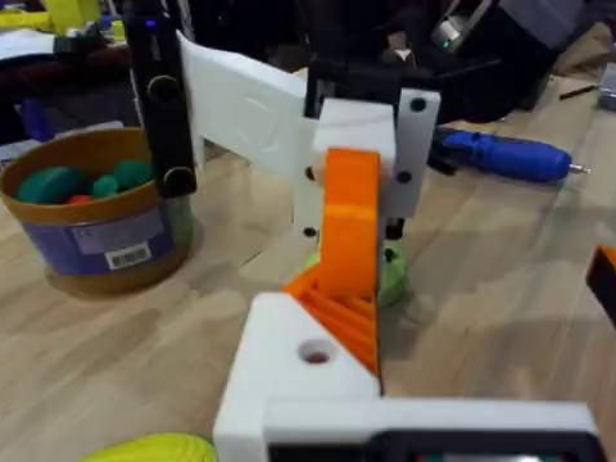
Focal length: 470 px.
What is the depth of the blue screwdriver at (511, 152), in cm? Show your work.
Physical span: about 4.7 cm
Edges: (508, 176), (514, 138)
Span in the image = sqrt((514 - 508)^2 + (176 - 138)^2) = 38 px
Depth = focal length * physical span / span in the image = 470 * 4.7 / 38 = 58.1 cm
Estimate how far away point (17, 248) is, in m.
0.460
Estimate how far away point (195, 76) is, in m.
0.275
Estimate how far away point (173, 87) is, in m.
0.281
